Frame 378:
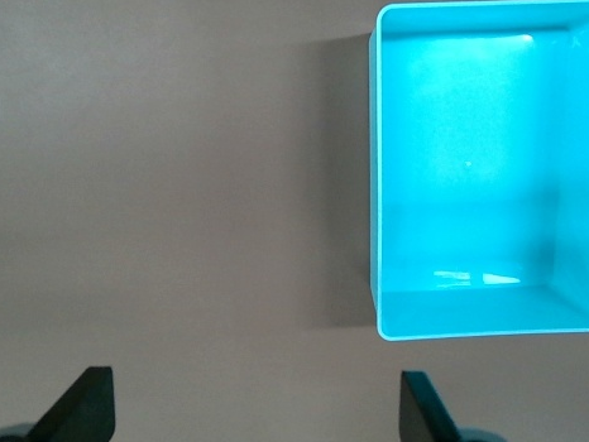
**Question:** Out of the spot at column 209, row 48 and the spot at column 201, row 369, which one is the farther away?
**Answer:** The spot at column 201, row 369, it's more distant.

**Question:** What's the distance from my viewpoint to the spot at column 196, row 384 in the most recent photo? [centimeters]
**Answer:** Maybe 61.3 centimetres.

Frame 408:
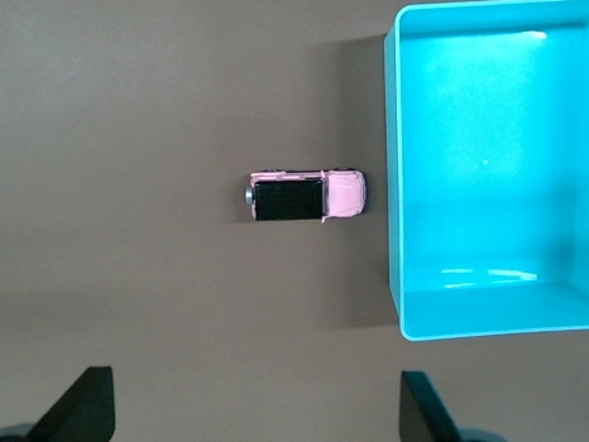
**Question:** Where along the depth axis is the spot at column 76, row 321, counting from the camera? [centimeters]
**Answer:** 59.1 centimetres from the camera.

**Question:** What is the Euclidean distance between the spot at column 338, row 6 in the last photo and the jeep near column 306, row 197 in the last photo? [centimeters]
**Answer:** Straight line: 20.6 centimetres.

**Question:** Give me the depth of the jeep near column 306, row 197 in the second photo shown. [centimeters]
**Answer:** It's 51.7 centimetres away.

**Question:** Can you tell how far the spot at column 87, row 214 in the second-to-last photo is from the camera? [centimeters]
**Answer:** Its depth is about 56.0 centimetres.

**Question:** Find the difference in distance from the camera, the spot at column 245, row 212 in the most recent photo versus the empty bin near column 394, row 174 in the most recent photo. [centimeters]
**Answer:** The spot at column 245, row 212 in the most recent photo is 7.8 centimetres farther back.

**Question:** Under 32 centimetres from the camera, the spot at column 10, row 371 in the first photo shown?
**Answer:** No

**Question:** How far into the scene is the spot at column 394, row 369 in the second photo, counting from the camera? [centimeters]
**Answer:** I'd estimate 61.2 centimetres.

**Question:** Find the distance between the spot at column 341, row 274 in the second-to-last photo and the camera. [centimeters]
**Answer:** It's 58.1 centimetres away.

